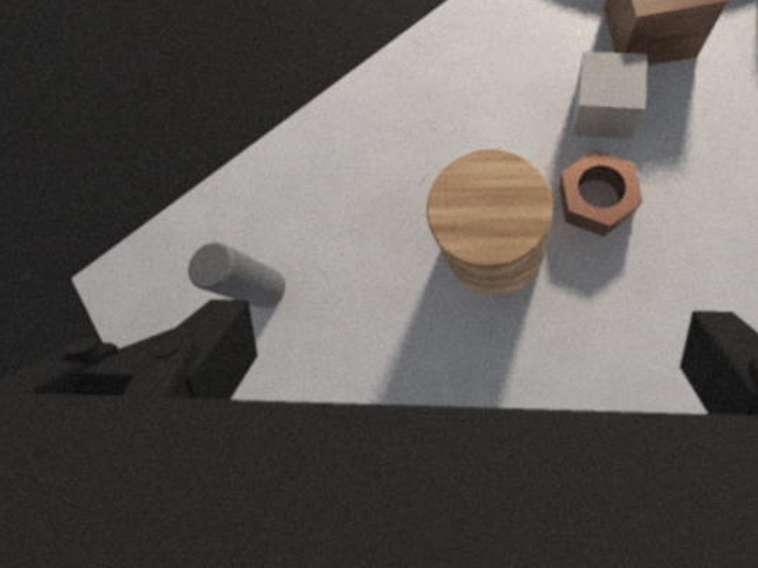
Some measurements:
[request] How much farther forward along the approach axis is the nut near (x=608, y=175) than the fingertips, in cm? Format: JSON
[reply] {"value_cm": 13}
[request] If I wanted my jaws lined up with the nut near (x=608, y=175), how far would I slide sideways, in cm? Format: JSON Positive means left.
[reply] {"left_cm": -7}
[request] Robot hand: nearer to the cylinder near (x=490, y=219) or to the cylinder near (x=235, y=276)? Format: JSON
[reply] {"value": "cylinder near (x=490, y=219)"}
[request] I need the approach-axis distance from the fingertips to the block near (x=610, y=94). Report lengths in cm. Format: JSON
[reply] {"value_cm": 14}
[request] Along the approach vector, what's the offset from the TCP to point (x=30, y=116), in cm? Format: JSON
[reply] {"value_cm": 20}
